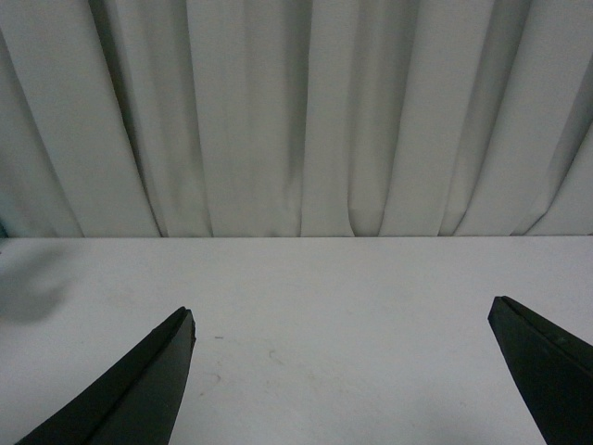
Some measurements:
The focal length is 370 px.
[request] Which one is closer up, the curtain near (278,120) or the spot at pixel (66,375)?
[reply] The spot at pixel (66,375) is in front.
